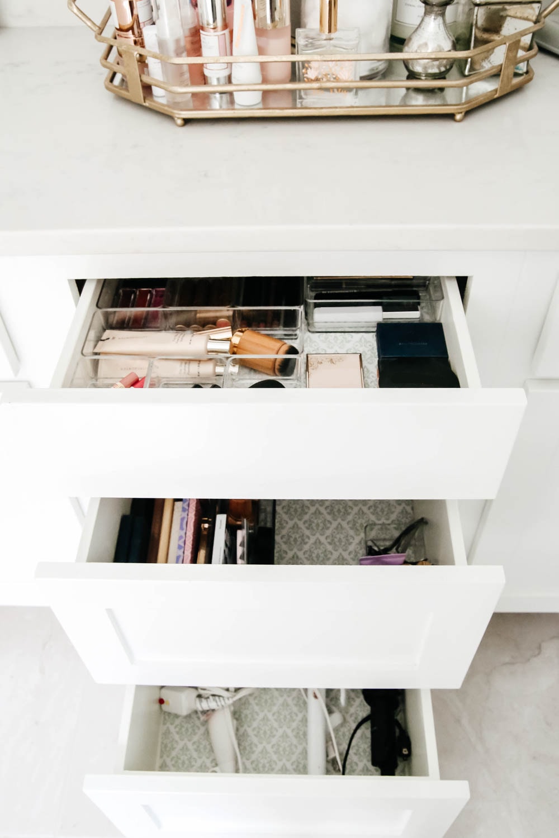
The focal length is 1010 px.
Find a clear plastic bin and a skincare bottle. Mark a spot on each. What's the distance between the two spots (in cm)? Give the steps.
Clear plastic bin: at (369, 301), depth ≈ 112.8 cm
Skincare bottle: at (164, 343), depth ≈ 107.2 cm
Gap in the image plane ≈ 22.9 cm
Depth gap = 112.8 − 107.2 = 5.6 cm
Distance = √(gap in the image plane² + depth gap²) = √(22.9² + 5.6²) = 23.6 cm
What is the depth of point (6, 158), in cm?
108.1
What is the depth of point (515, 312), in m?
1.063
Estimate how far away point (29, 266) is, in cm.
104.4
